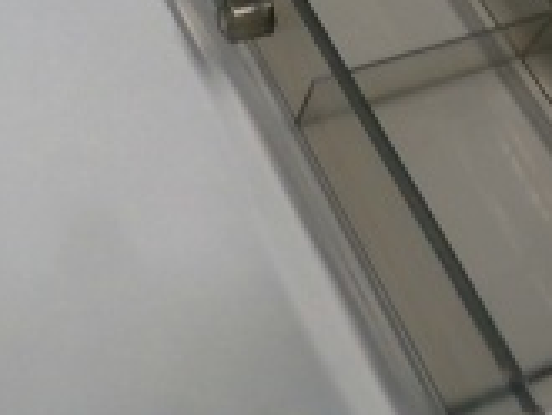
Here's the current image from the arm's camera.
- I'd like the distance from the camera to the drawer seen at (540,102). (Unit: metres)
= 0.195
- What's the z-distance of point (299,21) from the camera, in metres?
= 0.157
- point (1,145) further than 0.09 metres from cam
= Yes.
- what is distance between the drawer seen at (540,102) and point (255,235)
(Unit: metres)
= 0.086
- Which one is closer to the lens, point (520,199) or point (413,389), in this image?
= point (413,389)
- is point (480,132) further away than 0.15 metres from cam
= Yes.
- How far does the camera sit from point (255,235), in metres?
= 0.162
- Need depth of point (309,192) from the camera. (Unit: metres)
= 0.171
